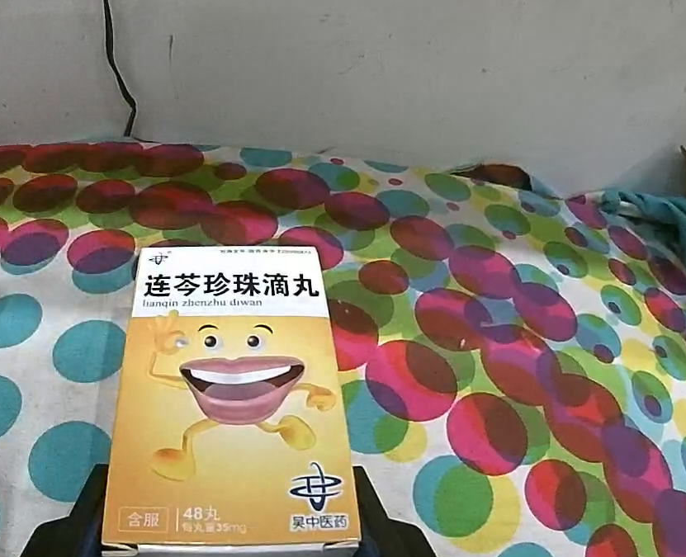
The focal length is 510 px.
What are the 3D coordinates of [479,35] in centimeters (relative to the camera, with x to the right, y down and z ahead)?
(6.9, -11.5, 21.5)

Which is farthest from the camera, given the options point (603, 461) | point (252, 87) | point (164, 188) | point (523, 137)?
point (523, 137)

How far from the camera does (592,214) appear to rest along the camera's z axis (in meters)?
0.264

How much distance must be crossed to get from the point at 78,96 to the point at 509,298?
0.720ft

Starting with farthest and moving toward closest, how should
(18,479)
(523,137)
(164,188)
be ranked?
(523,137)
(164,188)
(18,479)

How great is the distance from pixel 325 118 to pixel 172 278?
14.3cm

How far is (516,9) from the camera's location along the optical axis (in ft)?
0.675

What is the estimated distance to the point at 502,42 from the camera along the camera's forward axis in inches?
8.55

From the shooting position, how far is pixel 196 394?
0.347 feet

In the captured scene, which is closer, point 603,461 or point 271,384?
point 271,384

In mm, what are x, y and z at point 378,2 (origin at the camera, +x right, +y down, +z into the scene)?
(22, -123, 204)

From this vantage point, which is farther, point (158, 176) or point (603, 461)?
point (158, 176)

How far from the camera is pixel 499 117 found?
245 mm

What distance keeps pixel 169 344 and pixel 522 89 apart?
212 millimetres

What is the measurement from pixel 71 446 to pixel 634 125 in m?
0.305

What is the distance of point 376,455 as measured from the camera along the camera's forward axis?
0.134 m

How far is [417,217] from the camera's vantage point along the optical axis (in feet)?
0.724

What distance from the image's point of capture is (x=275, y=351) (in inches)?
4.66

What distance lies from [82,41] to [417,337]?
0.646 ft

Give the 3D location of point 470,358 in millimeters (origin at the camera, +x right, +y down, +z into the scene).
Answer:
(44, 26, 167)

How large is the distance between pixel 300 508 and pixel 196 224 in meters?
0.129

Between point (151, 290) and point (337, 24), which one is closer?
point (151, 290)

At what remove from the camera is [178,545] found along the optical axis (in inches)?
3.24
